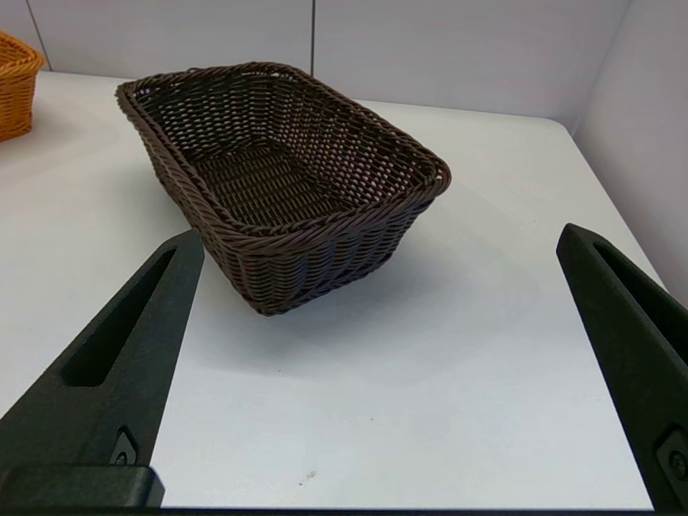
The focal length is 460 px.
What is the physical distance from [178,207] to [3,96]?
0.287 m

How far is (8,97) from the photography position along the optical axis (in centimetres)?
58.9

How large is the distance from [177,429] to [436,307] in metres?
0.248

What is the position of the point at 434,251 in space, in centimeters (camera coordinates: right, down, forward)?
(9.9, -0.7, 50.8)

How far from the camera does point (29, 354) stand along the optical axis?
376mm

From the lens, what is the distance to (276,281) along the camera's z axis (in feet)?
1.260

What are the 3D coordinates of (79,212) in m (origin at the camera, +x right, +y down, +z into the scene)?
(-0.301, -0.052, 0.521)

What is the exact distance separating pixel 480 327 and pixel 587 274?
0.328 meters

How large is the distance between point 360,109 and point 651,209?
0.379 m

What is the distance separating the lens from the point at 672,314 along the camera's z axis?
0.094m

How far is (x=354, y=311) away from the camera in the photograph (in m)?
0.433

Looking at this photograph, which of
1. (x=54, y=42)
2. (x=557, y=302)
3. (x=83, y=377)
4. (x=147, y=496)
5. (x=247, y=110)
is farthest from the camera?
(x=54, y=42)

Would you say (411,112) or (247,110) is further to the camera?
(411,112)

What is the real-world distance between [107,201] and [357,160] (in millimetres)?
298

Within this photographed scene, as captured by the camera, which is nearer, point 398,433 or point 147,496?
point 147,496

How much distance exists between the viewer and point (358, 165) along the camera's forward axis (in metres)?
0.523

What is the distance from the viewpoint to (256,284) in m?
0.385

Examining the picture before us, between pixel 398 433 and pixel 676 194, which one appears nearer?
pixel 398 433

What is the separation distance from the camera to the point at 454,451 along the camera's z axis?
13.22 inches

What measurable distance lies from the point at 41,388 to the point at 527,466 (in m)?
0.339

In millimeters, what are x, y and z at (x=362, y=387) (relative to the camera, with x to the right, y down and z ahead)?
(15, 104, 372)

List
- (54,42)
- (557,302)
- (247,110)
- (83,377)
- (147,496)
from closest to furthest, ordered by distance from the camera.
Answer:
(147,496), (83,377), (557,302), (247,110), (54,42)

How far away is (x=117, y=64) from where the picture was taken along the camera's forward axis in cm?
78.8
